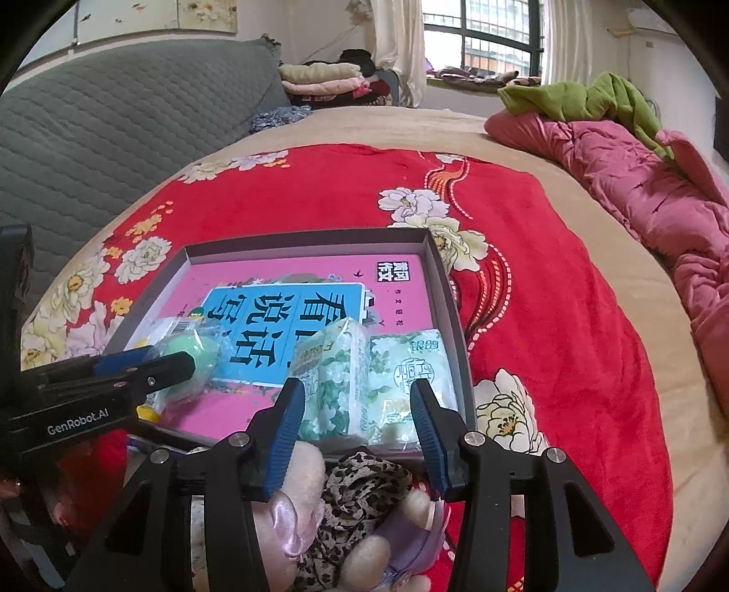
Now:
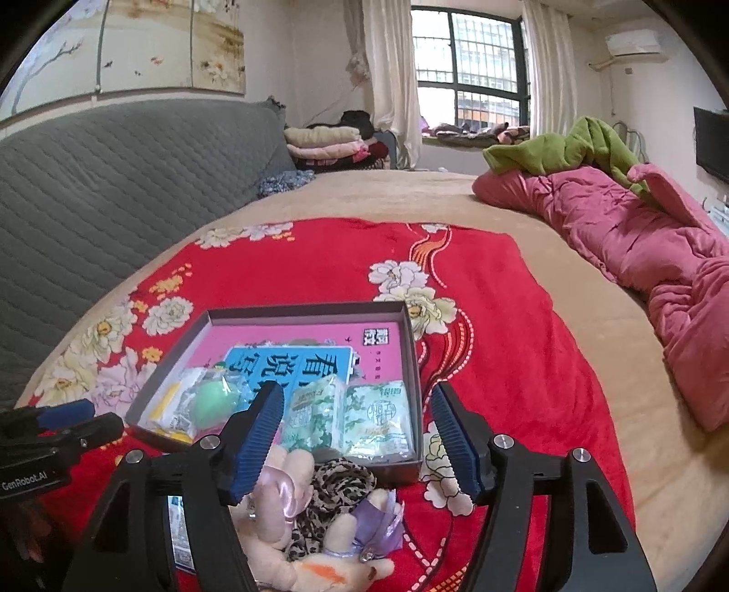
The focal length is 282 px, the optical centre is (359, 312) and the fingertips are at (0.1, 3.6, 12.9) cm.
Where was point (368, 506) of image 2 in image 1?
[403, 520]
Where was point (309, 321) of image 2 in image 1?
[308, 252]
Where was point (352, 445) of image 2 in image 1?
[376, 426]
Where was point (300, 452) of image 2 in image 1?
[301, 450]
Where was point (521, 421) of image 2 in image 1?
[573, 386]
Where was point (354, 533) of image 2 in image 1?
[386, 561]
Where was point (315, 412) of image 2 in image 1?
[323, 377]
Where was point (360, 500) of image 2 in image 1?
[390, 510]
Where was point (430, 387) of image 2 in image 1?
[469, 338]
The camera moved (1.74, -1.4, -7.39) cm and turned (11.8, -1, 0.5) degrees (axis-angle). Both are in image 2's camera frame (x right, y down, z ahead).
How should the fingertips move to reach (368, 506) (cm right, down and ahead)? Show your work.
Match in image 1: (403, 520)
Lens distortion: noticeable, but triangulation still works here
Corrected for the turn = (403, 520) rotated by (-11.8, 1, -0.5) degrees = (420, 628)
Parallax in y = 628 − 506 = 122 px
Pixels from centre = 628 − 312 = 316 px
Depth = (focal length × move down − pixels from centre × move ahead) ÷ parallax = (282 × (-1.4) − 316 × (-7.39)) ÷ 122 = (-394.8 − (-2335.24)) ÷ 122 = 1940.44 ÷ 122 = 15.9 cm
Right of the camera ≈ 0.6 cm
Down from the camera ≈ 13.3 cm
From the fingertips = (right, down, depth) − fingertips = (0.6, 13.3, 15.9) − (0.1, 3.6, 12.9) = (0.5, 9.7, 3.0) cm
Between the fingers? no
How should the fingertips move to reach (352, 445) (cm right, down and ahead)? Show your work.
Match in image 1: (376, 426)
Lens distortion: too large to triangulate
Estimated depth ≈ 19.8 cm
Right of the camera ≈ -0.5 cm
Down from the camera ≈ 10.1 cm
From the fingertips = (right, down, depth) − fingertips = (-0.5, 10.1, 19.8) − (0.1, 3.6, 12.9) = (-0.6, 6.5, 6.9) cm
Between the fingers? no
